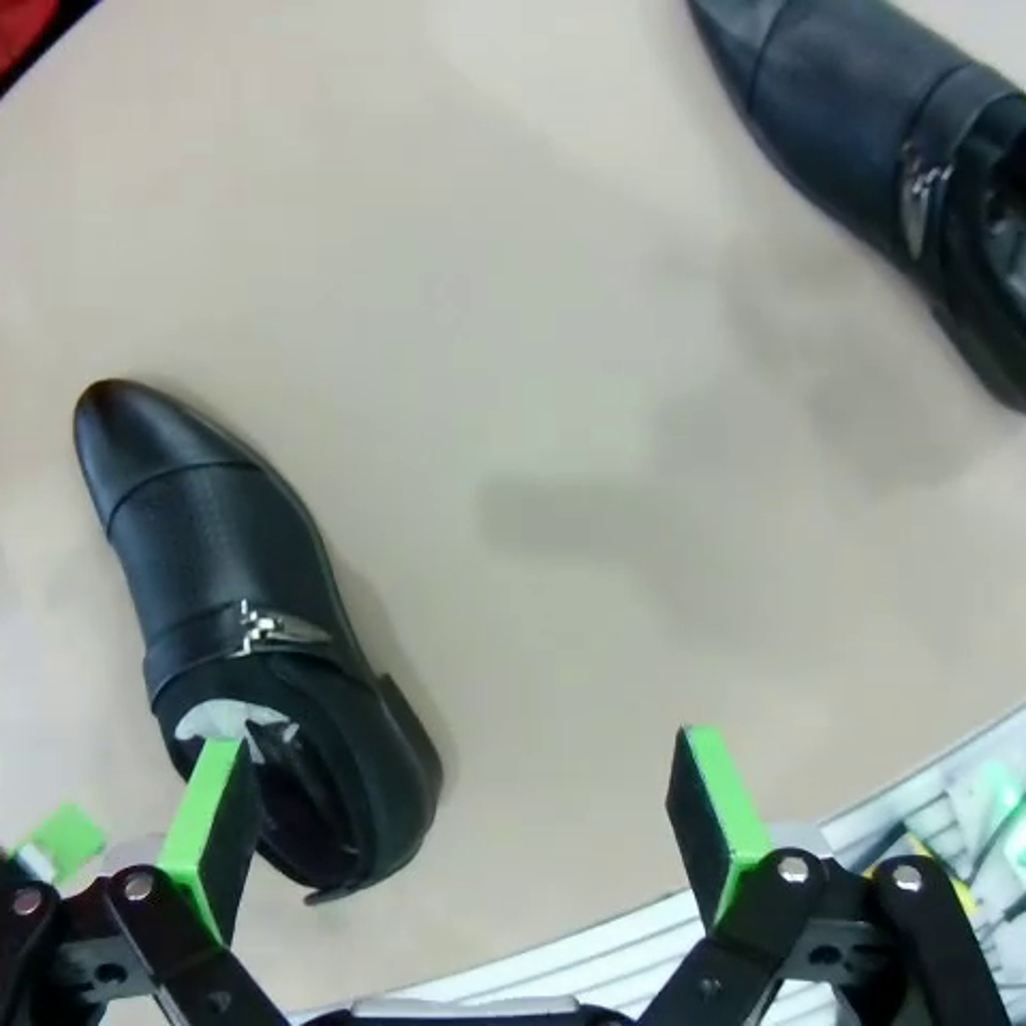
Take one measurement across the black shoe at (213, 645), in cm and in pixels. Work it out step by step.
Actual span ≈ 9.7 cm
Edges: (146, 681), (335, 580)
Span in the image = sqrt((335 - 146)^2 + (681 - 580)^2) = 214 px
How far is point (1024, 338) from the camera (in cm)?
22.4
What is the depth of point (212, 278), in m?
0.365
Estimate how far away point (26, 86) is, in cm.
36.9
